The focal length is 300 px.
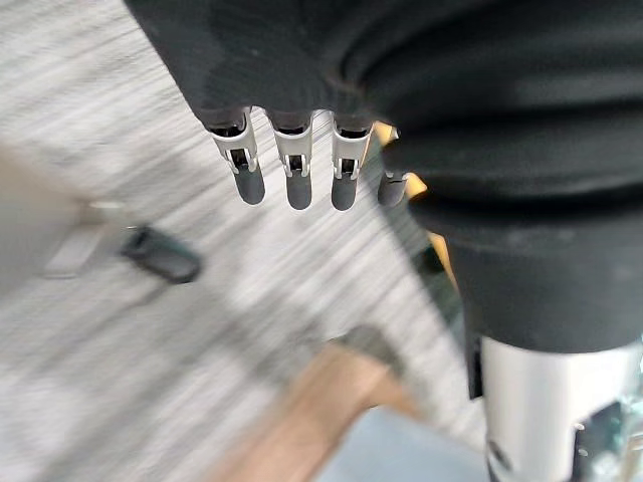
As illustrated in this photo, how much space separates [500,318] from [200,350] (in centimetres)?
51.3

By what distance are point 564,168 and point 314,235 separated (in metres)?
0.547

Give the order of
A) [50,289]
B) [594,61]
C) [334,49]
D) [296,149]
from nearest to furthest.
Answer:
[594,61]
[334,49]
[296,149]
[50,289]

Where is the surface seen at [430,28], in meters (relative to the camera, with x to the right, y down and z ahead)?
(0.016, -0.035, 0.048)

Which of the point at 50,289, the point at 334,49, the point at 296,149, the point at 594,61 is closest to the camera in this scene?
the point at 594,61

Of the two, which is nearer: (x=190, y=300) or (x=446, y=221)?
(x=446, y=221)

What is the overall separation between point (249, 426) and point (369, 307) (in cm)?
31.0

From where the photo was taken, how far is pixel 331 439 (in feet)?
1.360

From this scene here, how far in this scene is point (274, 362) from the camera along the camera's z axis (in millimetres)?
544

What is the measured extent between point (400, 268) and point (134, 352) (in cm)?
51.8

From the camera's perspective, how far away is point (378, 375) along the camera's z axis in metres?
0.473

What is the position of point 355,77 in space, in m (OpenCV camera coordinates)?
(0.006, -0.038, 0.066)

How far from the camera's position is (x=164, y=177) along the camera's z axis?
47.9cm

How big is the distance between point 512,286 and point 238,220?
510 millimetres

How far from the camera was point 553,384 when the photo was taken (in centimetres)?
6.7

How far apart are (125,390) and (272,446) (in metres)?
0.235

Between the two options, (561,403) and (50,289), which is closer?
(561,403)

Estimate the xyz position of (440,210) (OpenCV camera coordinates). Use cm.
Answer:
(2.5, -0.9, 6.9)

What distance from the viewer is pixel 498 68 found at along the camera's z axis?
45 mm

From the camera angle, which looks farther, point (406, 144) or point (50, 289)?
point (50, 289)

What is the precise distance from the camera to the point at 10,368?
39.1 centimetres

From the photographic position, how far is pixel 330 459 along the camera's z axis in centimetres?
39.1

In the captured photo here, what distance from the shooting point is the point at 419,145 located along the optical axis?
6.4cm
